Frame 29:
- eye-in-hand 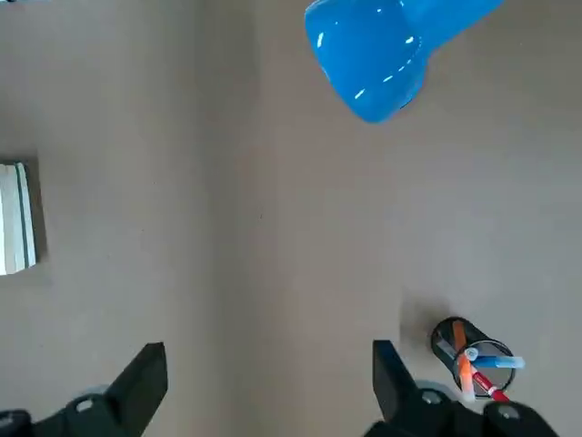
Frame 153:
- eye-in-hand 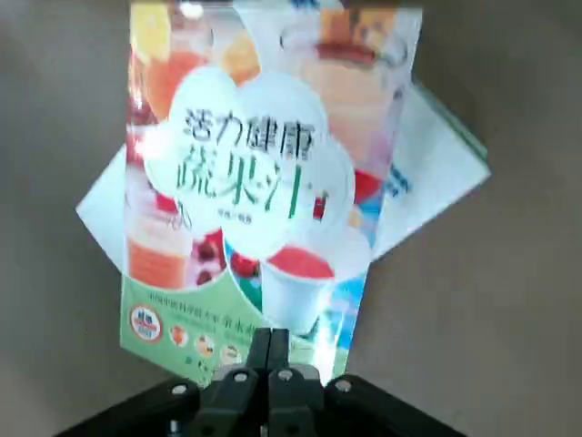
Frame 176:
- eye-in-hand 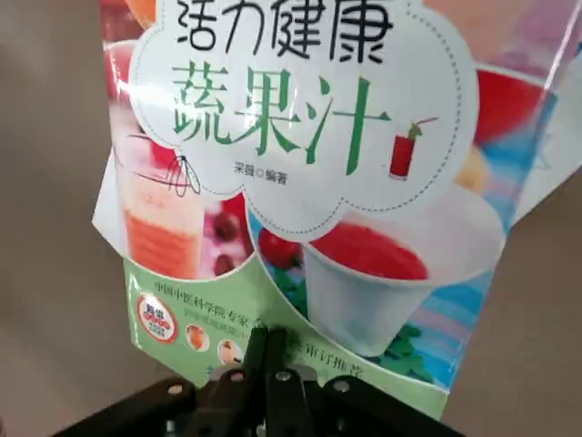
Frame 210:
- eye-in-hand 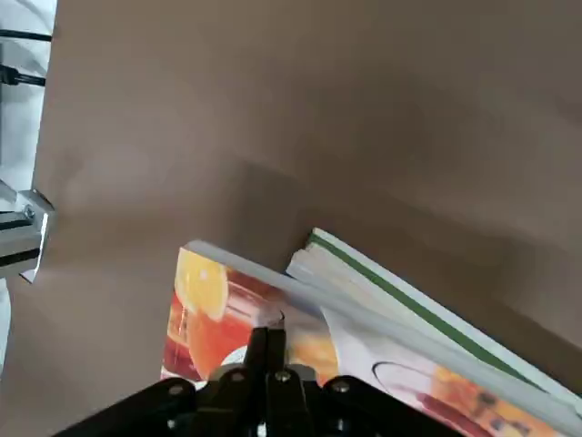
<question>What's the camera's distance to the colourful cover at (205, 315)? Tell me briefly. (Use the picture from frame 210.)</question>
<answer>Maybe 0.162 metres.</answer>
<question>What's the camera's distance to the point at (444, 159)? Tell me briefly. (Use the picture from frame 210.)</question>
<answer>Close to 0.168 metres.</answer>
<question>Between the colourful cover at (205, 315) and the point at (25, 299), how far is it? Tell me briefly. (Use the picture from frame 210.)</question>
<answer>approx 0.283 metres</answer>
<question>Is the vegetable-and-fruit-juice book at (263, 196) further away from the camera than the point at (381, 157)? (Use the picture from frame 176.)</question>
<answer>Yep.</answer>
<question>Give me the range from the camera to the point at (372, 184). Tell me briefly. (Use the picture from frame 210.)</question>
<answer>Roughly 0.184 metres.</answer>
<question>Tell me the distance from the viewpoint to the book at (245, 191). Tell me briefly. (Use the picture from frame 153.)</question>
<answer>Looks like 0.210 metres.</answer>
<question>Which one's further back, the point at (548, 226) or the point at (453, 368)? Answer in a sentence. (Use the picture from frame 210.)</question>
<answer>My answer is the point at (548, 226).</answer>
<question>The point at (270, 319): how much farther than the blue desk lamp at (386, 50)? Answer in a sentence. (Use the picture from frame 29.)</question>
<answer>The point at (270, 319) sits 0.340 metres further back.</answer>
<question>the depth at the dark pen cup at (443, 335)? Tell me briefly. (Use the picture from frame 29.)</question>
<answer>0.572 metres or so.</answer>
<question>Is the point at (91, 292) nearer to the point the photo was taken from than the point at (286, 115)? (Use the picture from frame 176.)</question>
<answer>Nope.</answer>
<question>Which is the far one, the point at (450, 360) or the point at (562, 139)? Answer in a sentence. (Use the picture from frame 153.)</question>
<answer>The point at (450, 360) is farther.</answer>
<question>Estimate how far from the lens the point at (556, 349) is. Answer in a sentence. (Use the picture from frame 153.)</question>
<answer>I'd say 0.226 metres.</answer>
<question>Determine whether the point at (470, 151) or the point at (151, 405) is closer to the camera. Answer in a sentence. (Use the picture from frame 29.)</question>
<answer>It's the point at (151, 405).</answer>
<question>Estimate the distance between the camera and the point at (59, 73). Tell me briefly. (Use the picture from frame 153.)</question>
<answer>0.311 metres.</answer>
